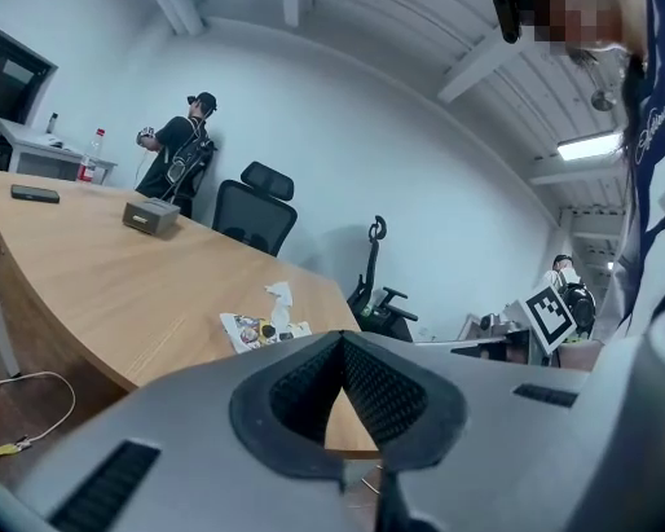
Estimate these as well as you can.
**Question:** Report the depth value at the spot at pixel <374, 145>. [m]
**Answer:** Roughly 1.56 metres.

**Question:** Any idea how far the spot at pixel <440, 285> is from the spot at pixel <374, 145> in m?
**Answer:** They're about 1.61 metres apart.

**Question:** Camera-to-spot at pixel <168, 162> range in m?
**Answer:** 1.00 metres.

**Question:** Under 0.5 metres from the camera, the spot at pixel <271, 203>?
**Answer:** No

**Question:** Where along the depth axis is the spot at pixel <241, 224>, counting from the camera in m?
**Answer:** It's 1.11 metres away.

